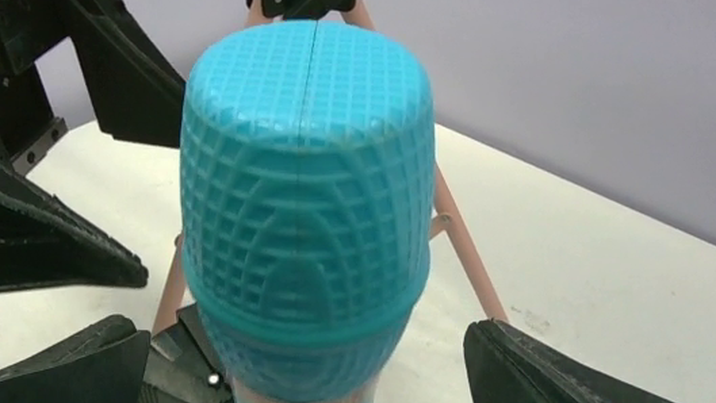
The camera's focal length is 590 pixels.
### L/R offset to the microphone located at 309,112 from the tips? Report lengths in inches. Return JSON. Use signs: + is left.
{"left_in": -0.1}

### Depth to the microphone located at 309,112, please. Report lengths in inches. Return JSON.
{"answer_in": 2.9}

